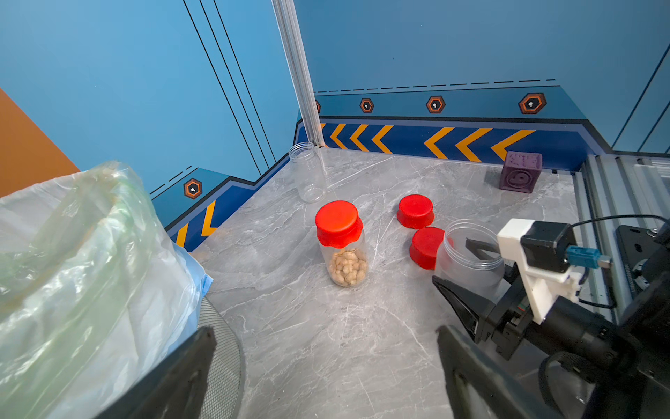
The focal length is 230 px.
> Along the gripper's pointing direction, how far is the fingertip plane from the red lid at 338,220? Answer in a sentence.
The axial distance from the jaws to the red lid at 338,220 is 232 mm.
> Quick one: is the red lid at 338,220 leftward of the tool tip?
No.
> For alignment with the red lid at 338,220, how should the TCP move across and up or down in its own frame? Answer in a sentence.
The in-plane displacement from the gripper axis to the red lid at 338,220 amounts to 15 mm to the right and 83 mm down.
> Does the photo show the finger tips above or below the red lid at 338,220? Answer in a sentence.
The finger tips appear below the red lid at 338,220 in the photo.
